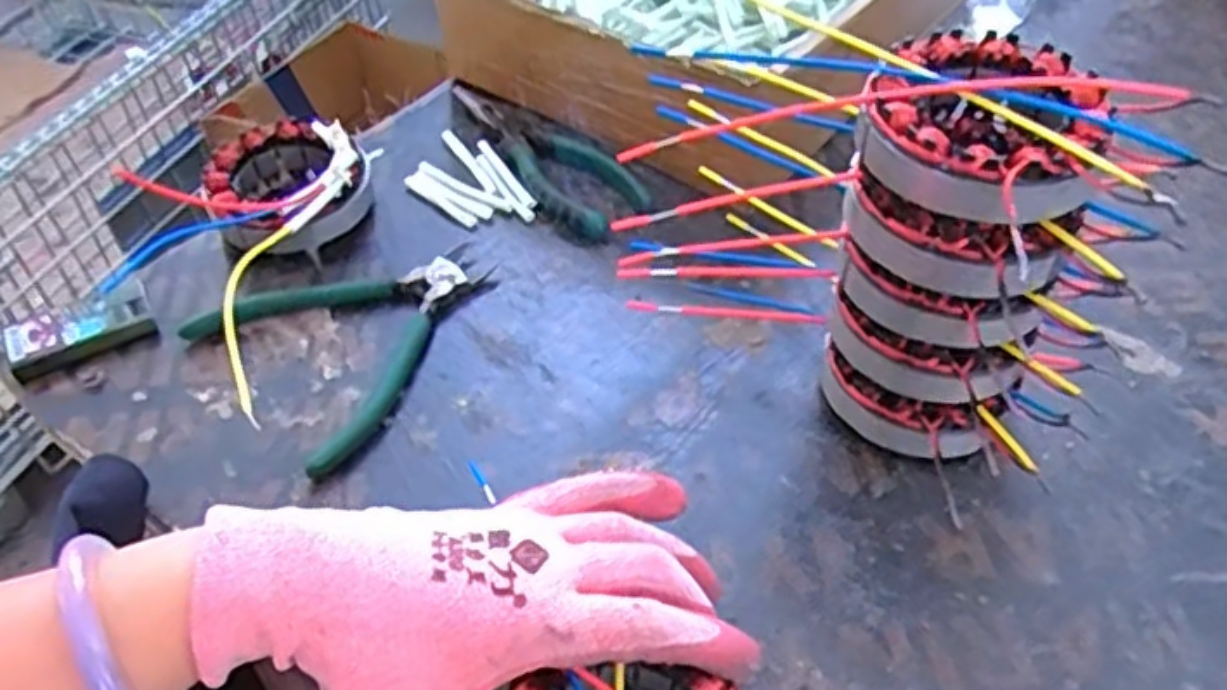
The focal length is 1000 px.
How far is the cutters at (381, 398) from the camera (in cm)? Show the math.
Endpoints: (178, 334), (490, 269)
Physical span ≈ 15.8 cm
Span in the image = √((490 − 178)² + (334 − 269)²) = 319 px
Depth = focal length × physical span ÷ span in the image = 1000 × 15.8 ÷ 319 = 49.5 cm
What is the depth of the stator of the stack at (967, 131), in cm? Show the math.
Endpoints: (854, 136), (1108, 136)
Physical span ≈ 9.2 cm
Span in the image = 1108 − 854 = 254 px
Depth = focal length × physical span ÷ span in the image = 1000 × 9.2 ÷ 254 = 36.2 cm
